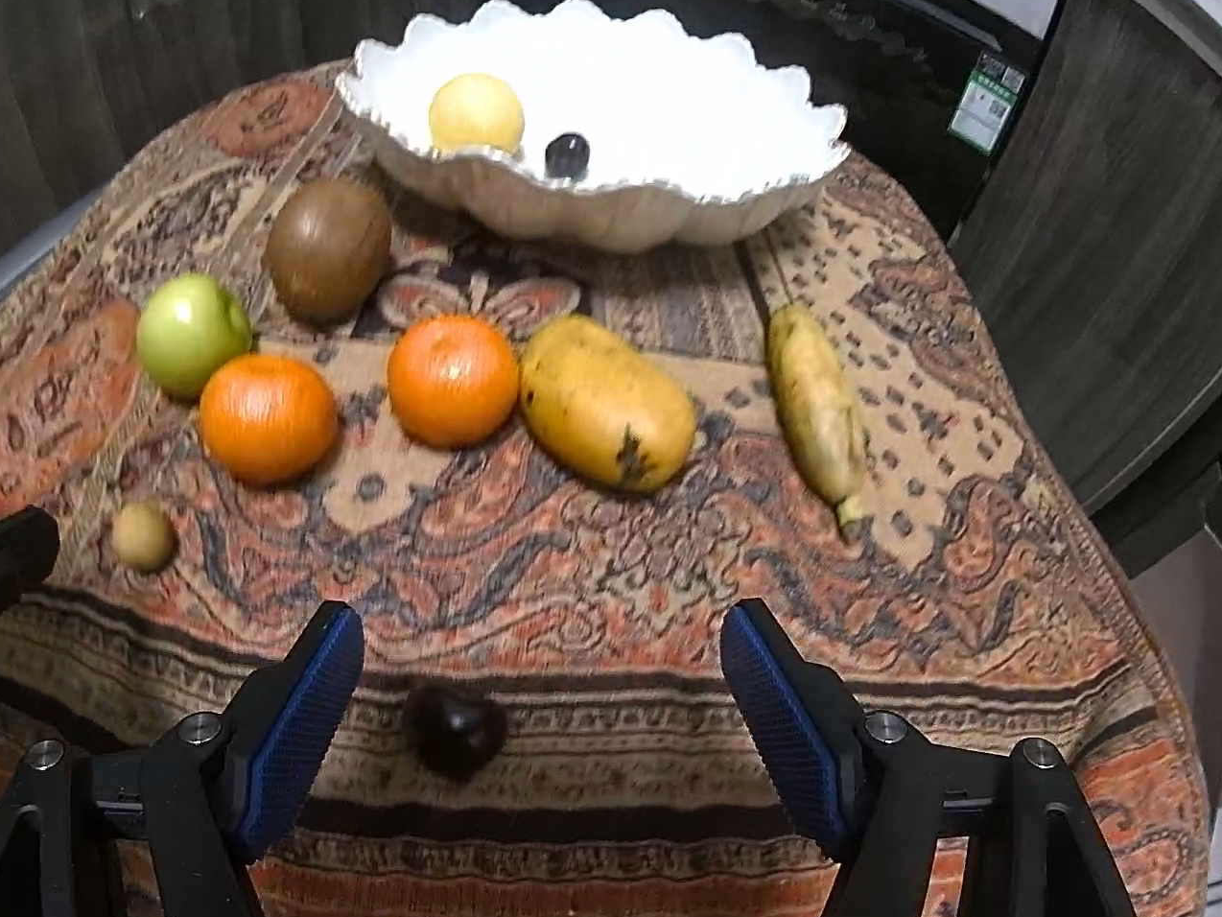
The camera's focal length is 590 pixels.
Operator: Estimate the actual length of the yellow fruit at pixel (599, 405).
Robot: 0.067 m, roughly.
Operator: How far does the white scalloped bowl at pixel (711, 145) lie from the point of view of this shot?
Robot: The white scalloped bowl at pixel (711, 145) sits about 0.334 m away.
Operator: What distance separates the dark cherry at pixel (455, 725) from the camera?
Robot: 0.135 m, roughly.
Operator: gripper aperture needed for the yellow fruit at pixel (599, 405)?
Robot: Somewhere near 0.044 m.
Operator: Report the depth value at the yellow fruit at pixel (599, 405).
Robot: The camera is 0.183 m from the yellow fruit at pixel (599, 405).
